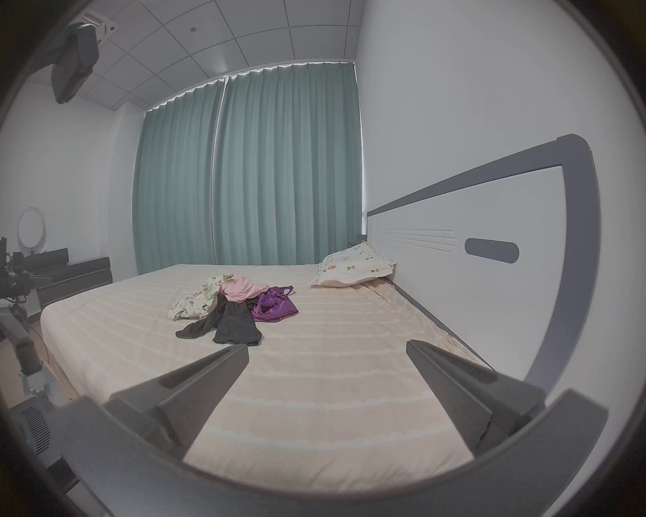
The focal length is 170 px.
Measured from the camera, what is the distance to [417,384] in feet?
0.916

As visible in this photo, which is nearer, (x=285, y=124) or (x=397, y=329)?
(x=397, y=329)

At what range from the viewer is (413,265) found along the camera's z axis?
0.656 meters

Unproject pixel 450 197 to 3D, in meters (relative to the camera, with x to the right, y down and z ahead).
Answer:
(0.359, -0.171, 0.405)

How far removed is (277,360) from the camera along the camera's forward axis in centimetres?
37.8

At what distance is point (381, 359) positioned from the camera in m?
0.372

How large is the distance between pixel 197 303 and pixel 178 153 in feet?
7.807

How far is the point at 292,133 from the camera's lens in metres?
1.645

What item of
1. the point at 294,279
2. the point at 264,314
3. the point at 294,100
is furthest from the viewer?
the point at 294,100

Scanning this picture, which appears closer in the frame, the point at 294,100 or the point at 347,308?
the point at 347,308

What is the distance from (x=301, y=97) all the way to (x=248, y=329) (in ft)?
7.678

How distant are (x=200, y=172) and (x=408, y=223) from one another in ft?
7.533

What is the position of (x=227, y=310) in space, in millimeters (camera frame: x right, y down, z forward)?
(-326, 178, 545)

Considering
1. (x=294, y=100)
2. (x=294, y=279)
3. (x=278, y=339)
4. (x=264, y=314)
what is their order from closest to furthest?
1. (x=278, y=339)
2. (x=264, y=314)
3. (x=294, y=279)
4. (x=294, y=100)

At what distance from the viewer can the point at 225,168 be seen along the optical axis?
1.710 m

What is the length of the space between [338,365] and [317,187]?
1.712 metres

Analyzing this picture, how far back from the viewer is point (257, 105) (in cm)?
157.6

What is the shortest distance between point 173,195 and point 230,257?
3.955 ft

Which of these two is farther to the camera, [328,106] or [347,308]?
[328,106]

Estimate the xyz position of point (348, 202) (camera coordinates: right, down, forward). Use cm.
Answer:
(27.3, -60.2, 179.2)

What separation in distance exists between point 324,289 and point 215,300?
50.7 centimetres

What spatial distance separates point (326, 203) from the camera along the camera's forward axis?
1792 mm

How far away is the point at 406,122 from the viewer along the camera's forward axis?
2.026 feet
